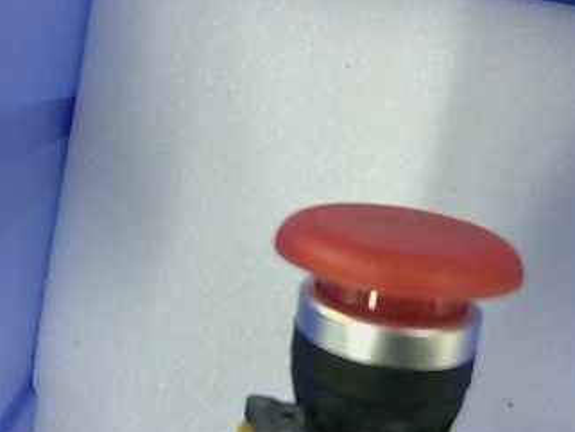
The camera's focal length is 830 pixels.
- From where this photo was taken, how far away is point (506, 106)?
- 23.7 cm, roughly.
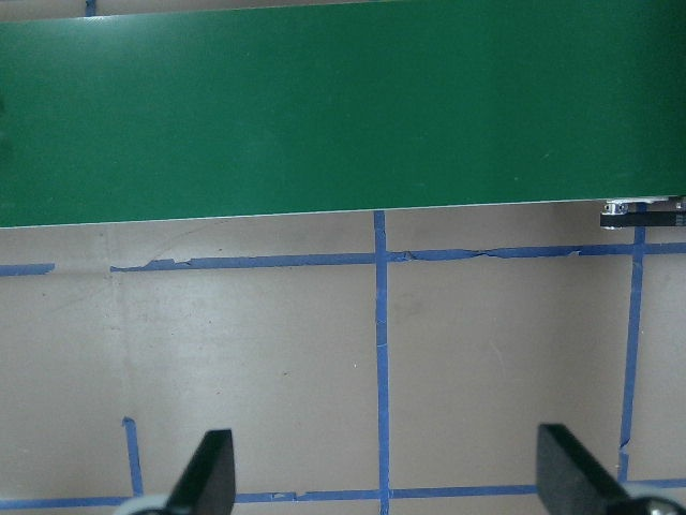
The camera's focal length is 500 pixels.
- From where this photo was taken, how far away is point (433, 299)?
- 46.4 cm, roughly.
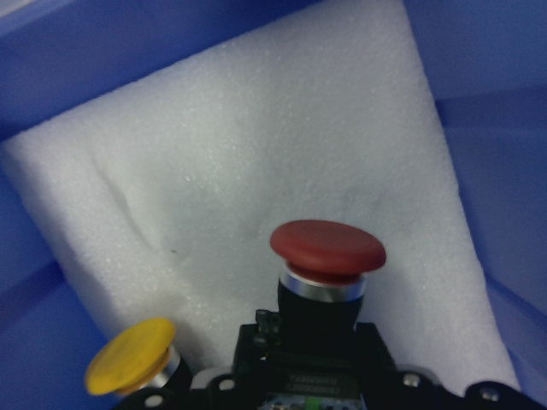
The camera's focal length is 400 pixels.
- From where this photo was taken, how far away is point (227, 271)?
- 17.2 cm, roughly.
